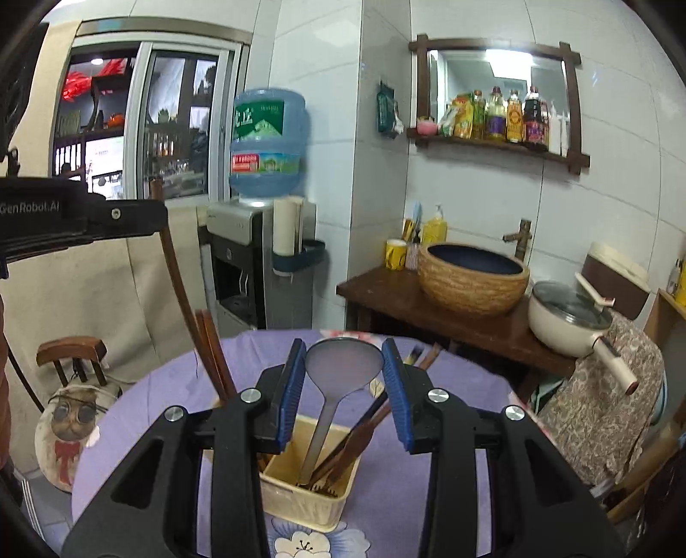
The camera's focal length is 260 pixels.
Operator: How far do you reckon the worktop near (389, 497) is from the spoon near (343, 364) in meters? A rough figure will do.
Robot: 0.28
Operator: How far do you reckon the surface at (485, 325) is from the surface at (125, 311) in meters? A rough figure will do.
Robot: 1.23
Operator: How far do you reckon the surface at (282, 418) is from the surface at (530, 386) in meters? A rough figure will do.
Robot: 0.80
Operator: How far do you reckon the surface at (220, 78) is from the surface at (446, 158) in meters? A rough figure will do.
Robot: 1.03
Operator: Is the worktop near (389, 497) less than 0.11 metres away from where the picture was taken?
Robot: Nope
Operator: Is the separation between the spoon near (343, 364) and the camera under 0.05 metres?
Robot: Nope
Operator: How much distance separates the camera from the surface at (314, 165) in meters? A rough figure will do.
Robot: 0.91
